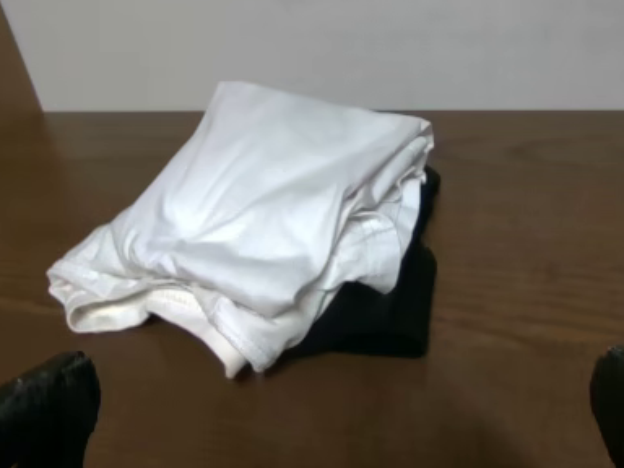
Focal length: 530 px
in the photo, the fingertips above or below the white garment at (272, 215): below
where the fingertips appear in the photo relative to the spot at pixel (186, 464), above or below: above
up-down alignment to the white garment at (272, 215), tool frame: down 76 millimetres
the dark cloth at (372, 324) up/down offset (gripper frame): down 126 millimetres
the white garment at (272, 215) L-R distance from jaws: left 44 millimetres
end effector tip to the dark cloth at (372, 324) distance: 206 millimetres
